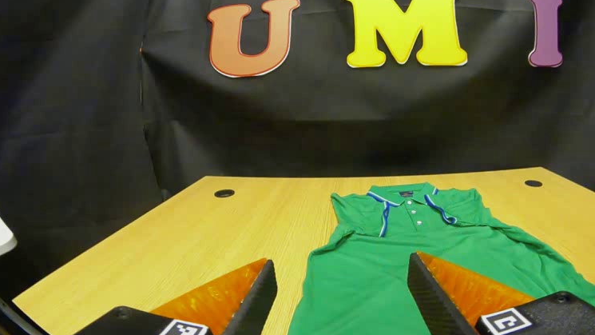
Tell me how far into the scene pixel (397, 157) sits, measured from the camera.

75.7 centimetres

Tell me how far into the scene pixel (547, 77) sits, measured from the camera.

48.3 centimetres

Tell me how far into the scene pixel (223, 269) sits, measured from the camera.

38.0 centimetres

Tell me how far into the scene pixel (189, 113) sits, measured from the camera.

85.0 centimetres

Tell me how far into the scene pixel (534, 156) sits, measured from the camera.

59.8 centimetres

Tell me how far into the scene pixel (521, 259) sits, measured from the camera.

24.2 centimetres

